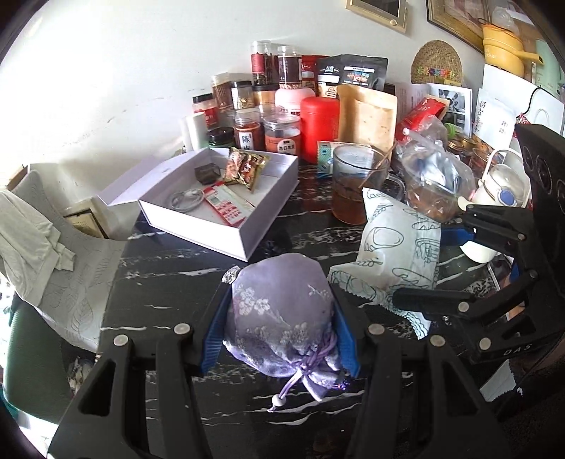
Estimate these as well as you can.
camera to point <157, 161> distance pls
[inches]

23.7

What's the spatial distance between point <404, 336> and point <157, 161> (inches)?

29.6

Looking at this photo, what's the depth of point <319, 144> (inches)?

17.2

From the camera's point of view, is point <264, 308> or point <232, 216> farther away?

point <232, 216>

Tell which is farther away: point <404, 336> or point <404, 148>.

point <404, 148>

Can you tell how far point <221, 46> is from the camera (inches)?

18.3

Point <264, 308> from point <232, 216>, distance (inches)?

11.6

